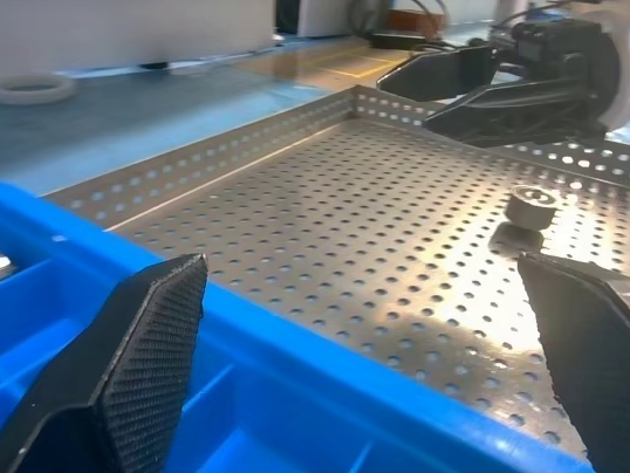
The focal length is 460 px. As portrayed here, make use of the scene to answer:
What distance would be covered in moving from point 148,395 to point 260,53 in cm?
86.3

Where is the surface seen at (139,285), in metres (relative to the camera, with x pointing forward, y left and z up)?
(0.083, 0.031, -0.009)

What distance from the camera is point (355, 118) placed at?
570mm

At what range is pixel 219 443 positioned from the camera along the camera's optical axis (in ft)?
0.575

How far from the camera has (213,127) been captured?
0.504 metres

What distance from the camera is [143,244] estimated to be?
30.4 cm

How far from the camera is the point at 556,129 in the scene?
0.223 metres

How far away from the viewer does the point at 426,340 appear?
24.1 centimetres

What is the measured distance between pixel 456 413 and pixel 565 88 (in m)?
0.164

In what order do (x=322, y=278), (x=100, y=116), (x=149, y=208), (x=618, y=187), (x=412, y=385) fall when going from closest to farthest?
(x=412, y=385)
(x=322, y=278)
(x=149, y=208)
(x=618, y=187)
(x=100, y=116)

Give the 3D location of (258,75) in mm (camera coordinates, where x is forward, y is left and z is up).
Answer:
(713, 89, 253)

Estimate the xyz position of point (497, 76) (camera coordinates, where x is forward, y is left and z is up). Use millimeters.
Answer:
(277, -111, 98)

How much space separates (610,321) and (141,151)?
42.8 centimetres

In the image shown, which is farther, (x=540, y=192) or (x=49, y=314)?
(x=540, y=192)

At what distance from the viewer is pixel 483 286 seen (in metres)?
0.287

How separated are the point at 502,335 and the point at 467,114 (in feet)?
0.394

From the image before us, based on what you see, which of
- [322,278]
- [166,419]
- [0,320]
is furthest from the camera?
[322,278]

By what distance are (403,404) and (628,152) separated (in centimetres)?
42.1

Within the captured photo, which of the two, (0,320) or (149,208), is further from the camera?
(149,208)

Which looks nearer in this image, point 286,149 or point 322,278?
point 322,278

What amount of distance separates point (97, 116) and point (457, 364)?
46.3 cm

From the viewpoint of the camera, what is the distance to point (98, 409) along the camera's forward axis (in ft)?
0.195

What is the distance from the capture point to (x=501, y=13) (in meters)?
0.886
